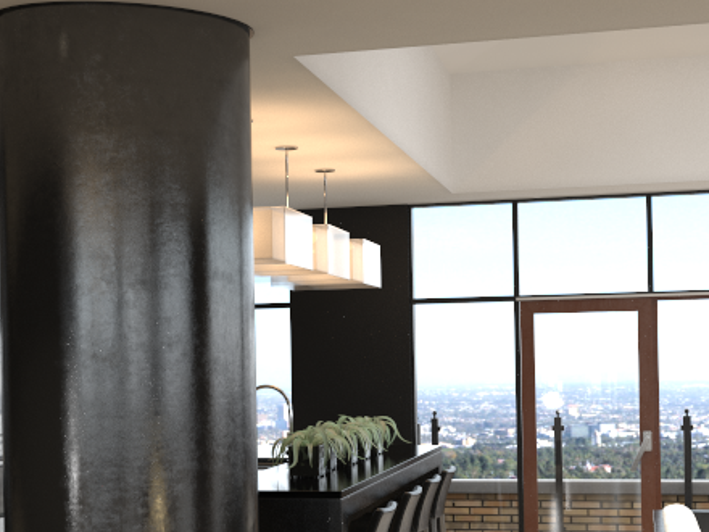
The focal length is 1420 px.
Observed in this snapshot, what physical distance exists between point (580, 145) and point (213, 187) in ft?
18.1

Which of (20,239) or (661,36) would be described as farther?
(661,36)

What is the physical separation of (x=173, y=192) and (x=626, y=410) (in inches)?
246

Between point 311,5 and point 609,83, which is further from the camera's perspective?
point 609,83

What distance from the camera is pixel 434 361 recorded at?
10.5 metres

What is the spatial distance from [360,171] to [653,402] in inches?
115

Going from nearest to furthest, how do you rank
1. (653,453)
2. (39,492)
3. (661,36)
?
1. (39,492)
2. (661,36)
3. (653,453)

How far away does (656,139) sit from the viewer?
9649 millimetres

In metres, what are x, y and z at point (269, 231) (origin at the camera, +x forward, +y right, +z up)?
(6.33, -0.38, 0.15)

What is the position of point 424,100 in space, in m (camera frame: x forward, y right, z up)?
(8.68, 0.41, 0.98)

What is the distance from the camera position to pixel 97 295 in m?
4.36

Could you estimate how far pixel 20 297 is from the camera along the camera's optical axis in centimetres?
439

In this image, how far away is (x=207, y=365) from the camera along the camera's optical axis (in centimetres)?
453

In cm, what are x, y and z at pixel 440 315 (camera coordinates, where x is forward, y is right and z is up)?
(1047, 62, -36)

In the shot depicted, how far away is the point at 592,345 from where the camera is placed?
10.2 metres

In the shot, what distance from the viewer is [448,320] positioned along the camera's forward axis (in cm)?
1045

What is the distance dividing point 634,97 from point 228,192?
18.3 feet

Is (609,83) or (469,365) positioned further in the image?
(469,365)

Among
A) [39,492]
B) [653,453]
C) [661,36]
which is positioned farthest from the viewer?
[653,453]

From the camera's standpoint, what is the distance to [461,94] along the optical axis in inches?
390

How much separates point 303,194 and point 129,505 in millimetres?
5480

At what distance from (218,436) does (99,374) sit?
0.46 m

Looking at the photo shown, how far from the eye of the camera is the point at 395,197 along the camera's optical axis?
10.0m
